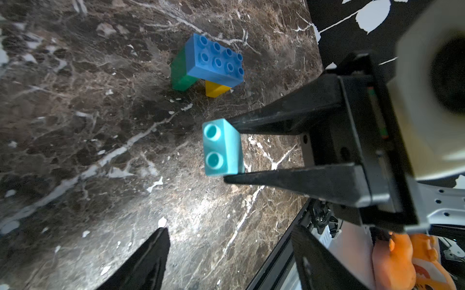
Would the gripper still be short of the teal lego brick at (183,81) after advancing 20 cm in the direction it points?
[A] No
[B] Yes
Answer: A
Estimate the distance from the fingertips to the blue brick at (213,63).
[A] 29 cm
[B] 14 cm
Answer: B
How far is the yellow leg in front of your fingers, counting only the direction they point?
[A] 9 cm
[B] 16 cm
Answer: B
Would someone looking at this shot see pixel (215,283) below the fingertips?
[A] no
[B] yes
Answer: B
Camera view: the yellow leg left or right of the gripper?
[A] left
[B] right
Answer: A
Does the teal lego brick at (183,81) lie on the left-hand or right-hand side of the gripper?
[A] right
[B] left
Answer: B
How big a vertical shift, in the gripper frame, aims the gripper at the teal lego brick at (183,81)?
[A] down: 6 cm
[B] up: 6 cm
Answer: B
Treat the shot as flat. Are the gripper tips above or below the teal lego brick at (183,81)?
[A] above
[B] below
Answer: B
